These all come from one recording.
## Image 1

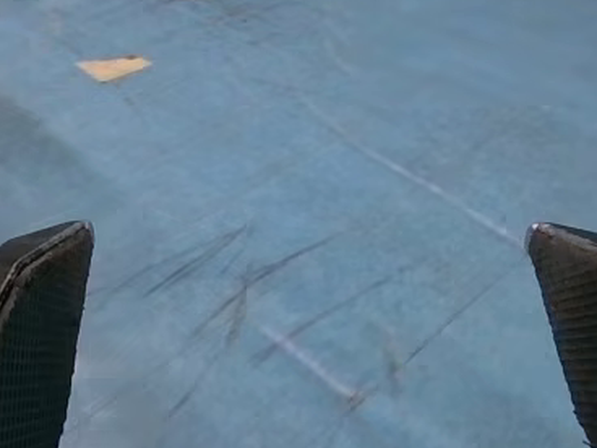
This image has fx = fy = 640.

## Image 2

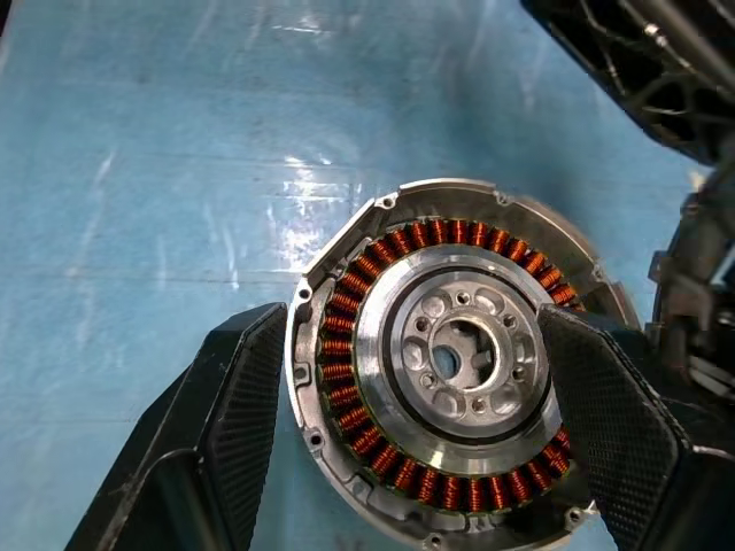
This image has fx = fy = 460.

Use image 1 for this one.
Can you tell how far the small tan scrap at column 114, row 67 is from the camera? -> 0.269 metres
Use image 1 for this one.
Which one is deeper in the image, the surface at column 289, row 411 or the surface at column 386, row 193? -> the surface at column 386, row 193
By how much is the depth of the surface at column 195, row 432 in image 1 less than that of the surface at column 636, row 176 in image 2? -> 0.039 metres
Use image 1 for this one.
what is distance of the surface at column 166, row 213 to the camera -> 0.199 metres
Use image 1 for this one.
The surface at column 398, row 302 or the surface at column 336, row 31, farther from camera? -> the surface at column 336, row 31
